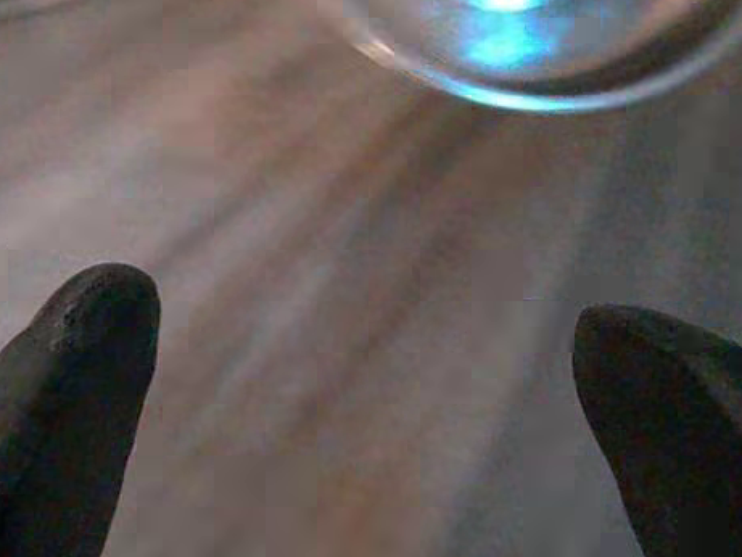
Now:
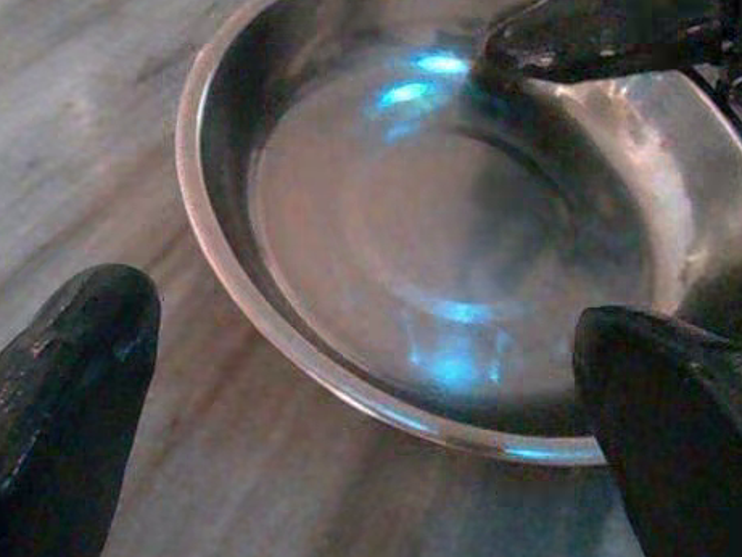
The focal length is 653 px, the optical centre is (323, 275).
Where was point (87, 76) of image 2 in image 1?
[219, 82]
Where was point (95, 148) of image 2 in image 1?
[227, 149]
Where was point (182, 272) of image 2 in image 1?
[305, 263]
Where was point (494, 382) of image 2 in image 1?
hidden
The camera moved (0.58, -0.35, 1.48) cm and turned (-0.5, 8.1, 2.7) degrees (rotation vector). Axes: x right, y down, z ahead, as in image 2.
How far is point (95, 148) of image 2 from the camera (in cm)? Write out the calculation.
Same point in image 1: (227, 149)
Lens distortion: small
With the camera's turn undone = (227, 149) rotated by (0.5, -8.1, -2.7) degrees = (124, 146)
Disparity in x = 124 - 95 = 29 px
Pixels from centre = 124 - 323 = -199 px
Depth = (focal length * move right - pixels from centre * move ahead) / disparity = (653 * 0.58 - (-199) * 1.48) / 29 = (378.74 - (-294.52)) / 29 = 673.26 / 29 = 23.2 cm
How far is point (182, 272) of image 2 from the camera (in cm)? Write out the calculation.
Same point in image 1: (305, 263)
Lens distortion: small
With the camera's turn undone = (305, 263) rotated by (0.5, -8.1, -2.7) degrees = (211, 260)
Disparity in x = 211 - 182 = 29 px
Pixels from centre = 211 - 323 = -112 px
Depth = (focal length * move right - pixels from centre * move ahead) / disparity = (653 * 0.58 - (-112) * 1.48) / 29 = (378.74 - (-165.76)) / 29 = 544.5 / 29 = 18.8 cm
